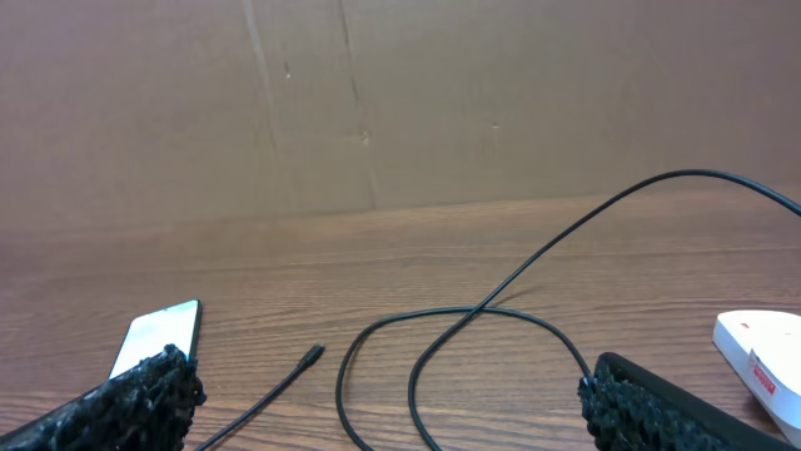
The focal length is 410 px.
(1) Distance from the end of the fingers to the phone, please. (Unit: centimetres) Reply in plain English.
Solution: I estimate 42.3 centimeters.
